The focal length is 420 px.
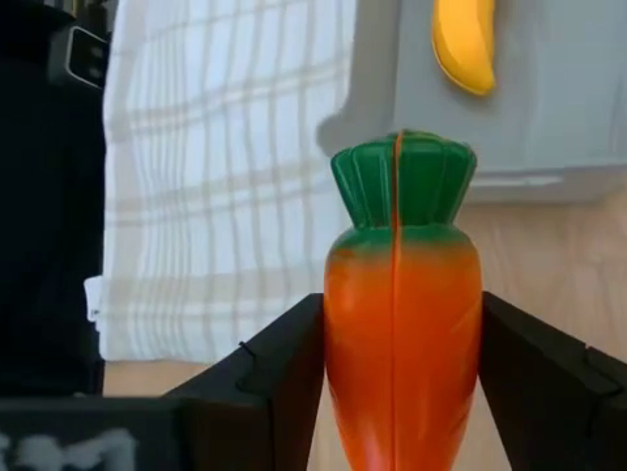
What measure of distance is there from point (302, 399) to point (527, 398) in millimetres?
41

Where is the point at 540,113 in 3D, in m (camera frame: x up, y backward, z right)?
(0.066, -0.215, 0.123)

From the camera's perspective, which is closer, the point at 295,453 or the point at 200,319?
the point at 295,453

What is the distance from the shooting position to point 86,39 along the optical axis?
1.168ft

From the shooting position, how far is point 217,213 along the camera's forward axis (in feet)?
1.003

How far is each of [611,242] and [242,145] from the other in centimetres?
22.6

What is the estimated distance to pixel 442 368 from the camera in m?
0.086

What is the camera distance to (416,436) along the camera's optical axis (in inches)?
3.42

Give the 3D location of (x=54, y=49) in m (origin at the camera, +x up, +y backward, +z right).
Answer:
(0.147, -0.351, -0.203)

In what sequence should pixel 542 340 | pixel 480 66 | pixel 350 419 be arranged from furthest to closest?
1. pixel 480 66
2. pixel 350 419
3. pixel 542 340

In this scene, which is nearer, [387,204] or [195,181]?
[387,204]

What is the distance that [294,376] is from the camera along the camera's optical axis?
71 millimetres

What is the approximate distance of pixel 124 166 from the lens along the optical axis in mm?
344

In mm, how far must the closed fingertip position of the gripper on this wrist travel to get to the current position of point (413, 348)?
23

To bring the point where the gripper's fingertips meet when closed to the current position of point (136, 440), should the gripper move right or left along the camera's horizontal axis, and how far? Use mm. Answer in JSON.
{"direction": "left", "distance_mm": 37}

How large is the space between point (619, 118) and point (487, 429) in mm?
171

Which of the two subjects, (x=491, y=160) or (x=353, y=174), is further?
(x=491, y=160)

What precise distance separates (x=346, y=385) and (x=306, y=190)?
0.184m

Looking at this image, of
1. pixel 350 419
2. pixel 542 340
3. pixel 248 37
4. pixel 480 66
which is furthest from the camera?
pixel 248 37

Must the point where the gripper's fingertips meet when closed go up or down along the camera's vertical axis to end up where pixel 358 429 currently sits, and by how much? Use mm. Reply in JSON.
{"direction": "down", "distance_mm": 25}

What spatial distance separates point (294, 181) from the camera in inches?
10.69

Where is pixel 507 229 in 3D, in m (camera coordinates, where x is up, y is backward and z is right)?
(0.003, -0.216, 0.105)

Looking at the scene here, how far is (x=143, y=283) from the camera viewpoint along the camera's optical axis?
331mm

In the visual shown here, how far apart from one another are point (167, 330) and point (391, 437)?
25.6 centimetres

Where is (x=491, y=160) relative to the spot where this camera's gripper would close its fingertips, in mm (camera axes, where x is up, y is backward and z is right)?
(60, -115, 77)

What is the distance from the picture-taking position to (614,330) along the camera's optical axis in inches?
7.21

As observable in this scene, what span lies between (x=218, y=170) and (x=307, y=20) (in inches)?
4.63
